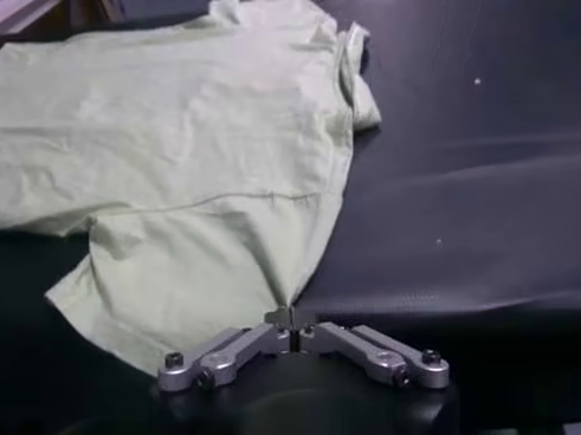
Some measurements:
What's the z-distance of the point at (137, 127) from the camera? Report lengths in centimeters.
38.4
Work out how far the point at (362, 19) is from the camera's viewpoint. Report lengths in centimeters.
55.1
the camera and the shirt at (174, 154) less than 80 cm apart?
yes
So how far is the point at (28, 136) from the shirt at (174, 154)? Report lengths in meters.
0.178
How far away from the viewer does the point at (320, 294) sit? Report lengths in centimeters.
24.9
